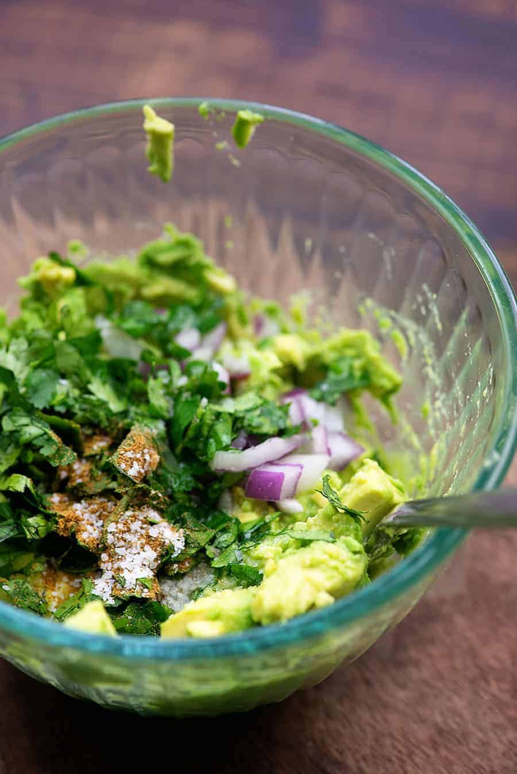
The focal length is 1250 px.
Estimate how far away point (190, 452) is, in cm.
35.1
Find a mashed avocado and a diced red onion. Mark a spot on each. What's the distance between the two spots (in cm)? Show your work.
Mashed avocado: at (158, 144), depth ~ 38.0 cm
Diced red onion: at (254, 454), depth ~ 34.8 cm
Gap across the image ~ 9.7 cm
Depth gap = 38.0 - 34.8 = 3.2 cm
Total distance = sqrt(gap across the image**2 + depth gap**2) = sqrt(9.7**2 + 3.2**2) = 10.2 cm
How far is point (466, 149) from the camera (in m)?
0.478
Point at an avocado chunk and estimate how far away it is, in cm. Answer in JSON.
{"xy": [309, 579], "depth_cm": 30.2}
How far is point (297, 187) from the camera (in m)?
0.393
